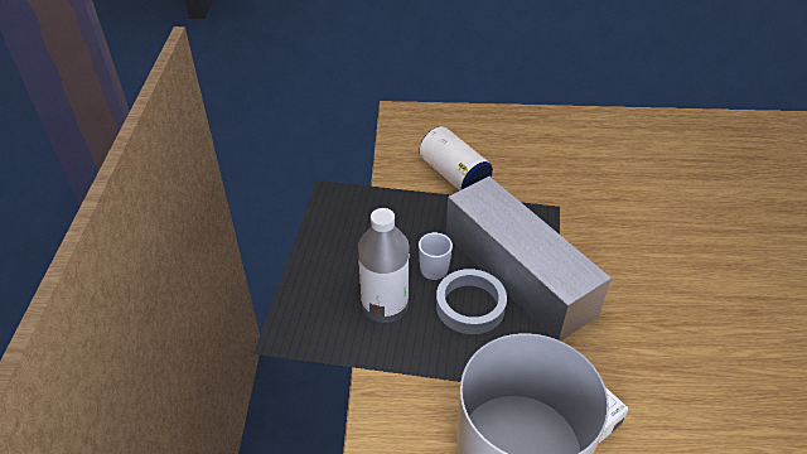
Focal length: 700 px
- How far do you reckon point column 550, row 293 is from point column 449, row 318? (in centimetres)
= 14.1
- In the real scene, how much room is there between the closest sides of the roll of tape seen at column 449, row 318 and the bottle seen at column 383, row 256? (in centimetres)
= 4.0
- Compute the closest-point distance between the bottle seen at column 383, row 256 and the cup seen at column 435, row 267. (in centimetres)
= 4.1
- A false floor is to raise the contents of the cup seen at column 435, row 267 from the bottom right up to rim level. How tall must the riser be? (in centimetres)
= 4.5
